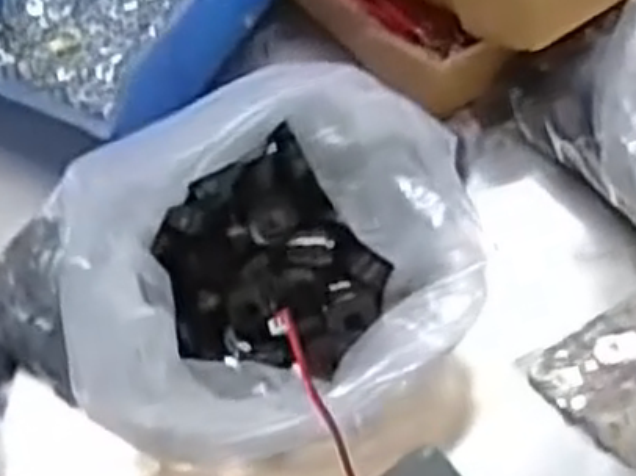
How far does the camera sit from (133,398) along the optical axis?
1.117ft

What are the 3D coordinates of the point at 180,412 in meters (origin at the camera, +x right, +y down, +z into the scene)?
(-0.043, 0.055, 0.342)

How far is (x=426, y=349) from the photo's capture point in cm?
35.2

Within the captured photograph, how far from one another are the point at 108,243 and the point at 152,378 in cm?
4.5

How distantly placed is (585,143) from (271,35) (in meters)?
0.153

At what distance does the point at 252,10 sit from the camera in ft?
1.578

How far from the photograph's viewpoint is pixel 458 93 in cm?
43.7

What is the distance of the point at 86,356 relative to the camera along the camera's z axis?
13.56 inches

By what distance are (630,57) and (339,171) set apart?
11.2 centimetres

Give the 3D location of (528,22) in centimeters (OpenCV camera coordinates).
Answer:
(8.1, -8.2, 41.6)

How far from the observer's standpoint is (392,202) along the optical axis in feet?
1.282

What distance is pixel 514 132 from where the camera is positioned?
17.96 inches

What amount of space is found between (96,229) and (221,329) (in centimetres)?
7.5

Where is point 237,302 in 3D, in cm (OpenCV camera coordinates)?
(-2.9, 2.4, 39.3)

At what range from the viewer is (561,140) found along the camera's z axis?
17.06 inches

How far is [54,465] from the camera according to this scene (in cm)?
40.8

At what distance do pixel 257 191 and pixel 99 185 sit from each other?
0.262ft

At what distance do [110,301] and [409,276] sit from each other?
0.106 metres
